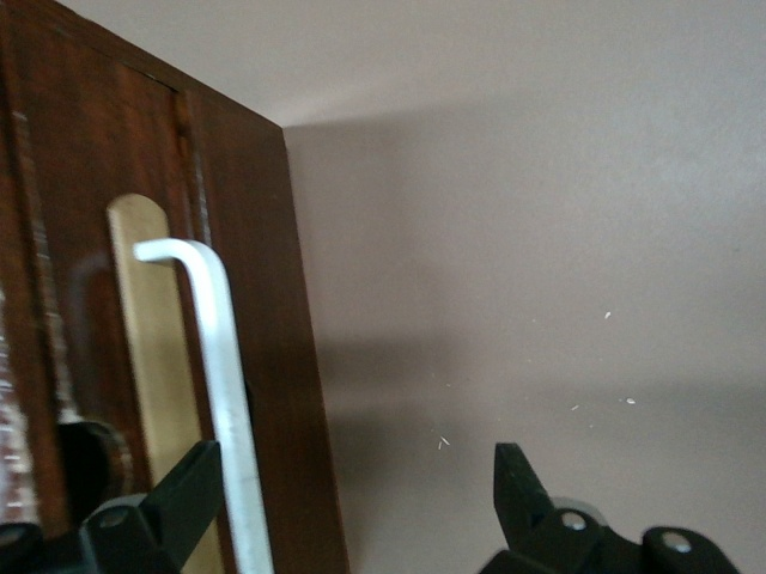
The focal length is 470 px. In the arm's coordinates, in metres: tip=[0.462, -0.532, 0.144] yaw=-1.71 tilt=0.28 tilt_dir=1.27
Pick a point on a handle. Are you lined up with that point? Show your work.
Handle: at (211, 293)
Where the gripper would land: (435, 373)
Gap right in the image ~ -0.063 m
Gap up in the image ~ 0.063 m
Image right, in the arm's axes = (cos(yaw), sin(yaw)) = (cos(-1.71), sin(-1.71)) = (-0.139, -0.990)
Image up, in the arm's axes = (-sin(yaw), cos(yaw)) = (0.990, -0.139)
Move = gap right * image right + gap up * image up = -0.063 * (-0.139, -0.990) + 0.063 * (0.990, -0.139) = (0.071, 0.054) m
New position = tip + move = (0.462, -0.532) + (0.071, 0.054) = (0.533, -0.478) m
Length of the move = sqrt(0.071**2 + 0.054**2) = 0.089 m
Lined up (within 0.02 m)? 0.089 >= 0.02, so no
